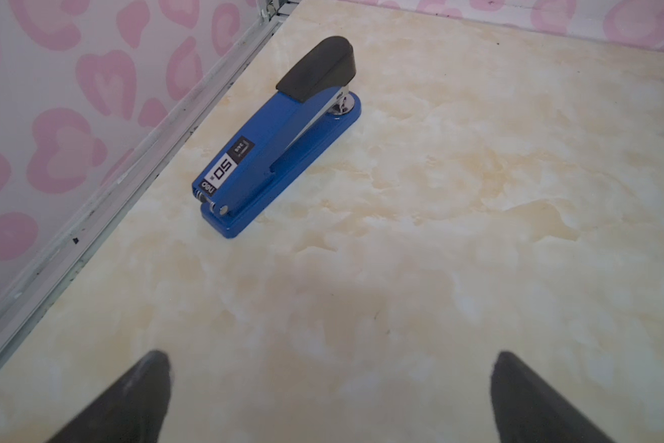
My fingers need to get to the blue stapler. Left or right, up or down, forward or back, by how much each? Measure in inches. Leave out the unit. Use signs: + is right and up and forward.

[-1.2, +0.4, +5.6]

